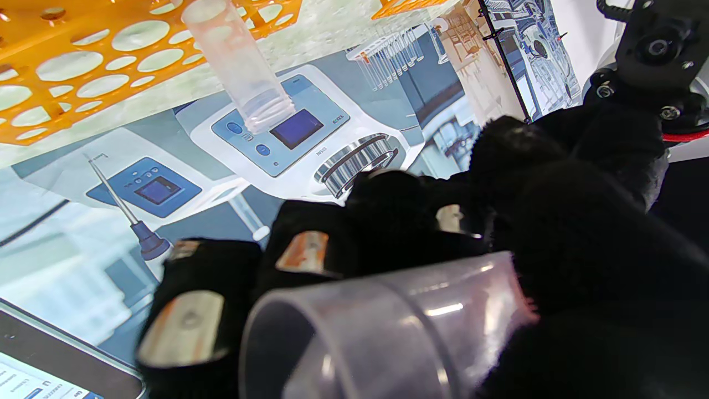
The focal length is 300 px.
Relative to the camera, is point (113,324) farther off than point (436,47)? Answer yes or no. -> no
Point (130,177) or point (566,18): which one is farther away from the camera? -> point (566,18)
Measure how far point (436,47) and point (566,18) are from each other. -> about 236 cm
is point (451,70) further away than 90 cm from cam
Answer yes or no. -> yes
